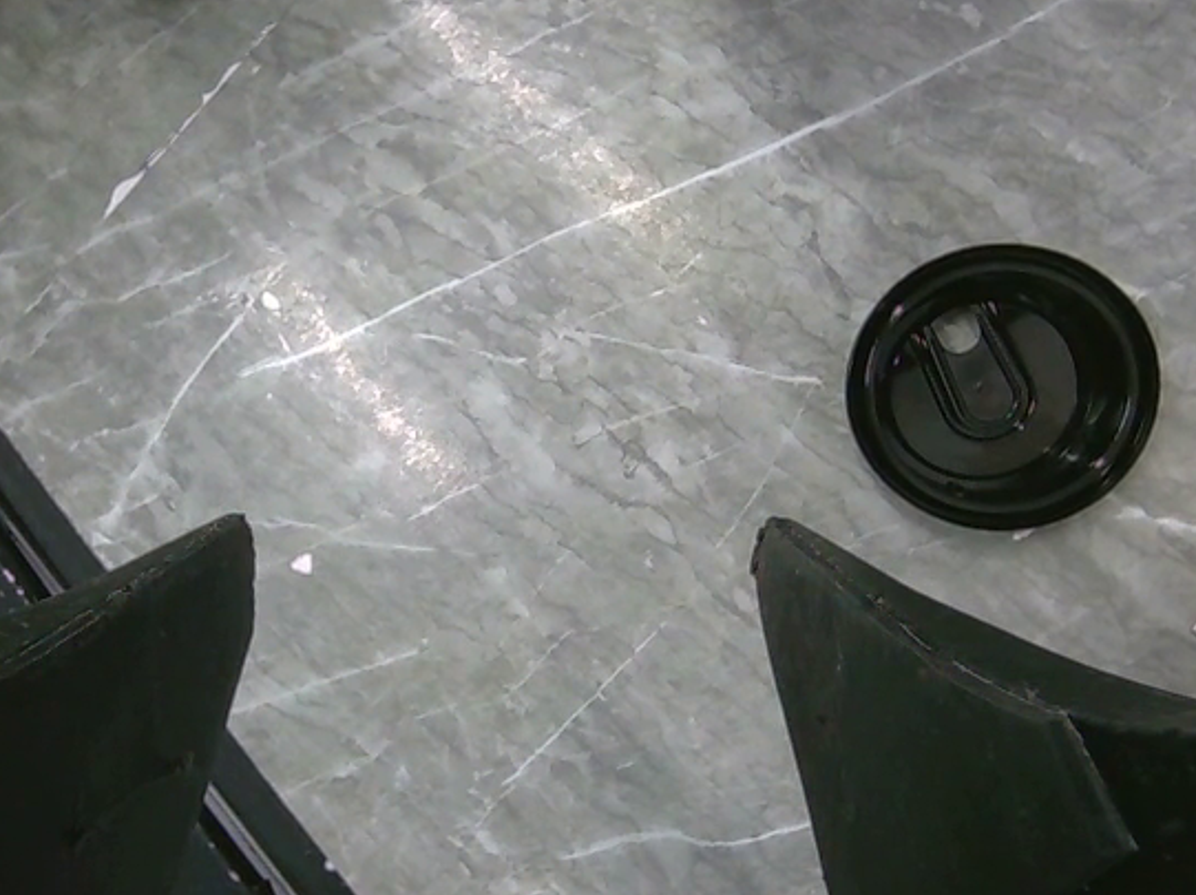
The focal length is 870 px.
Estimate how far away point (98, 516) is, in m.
0.372
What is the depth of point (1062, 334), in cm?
28.3
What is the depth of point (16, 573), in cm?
38.2
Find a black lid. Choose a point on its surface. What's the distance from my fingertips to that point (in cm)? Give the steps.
Where the fingertips would meet: at (504, 538), depth: about 14.9 cm
Black lid: at (1002, 370), depth: about 28.5 cm
Forward = object depth - fingertip depth = 28.5 - 14.9 = 13.6 cm
Right of the fingertips: about 15.9 cm
Down from the fingertips: about -3.8 cm
Total distance = sqrt(forward^2 + right^2 + down^2) = sqrt(13.6^2 + 15.9^2 + (-3.8)^2) = 21.3 cm
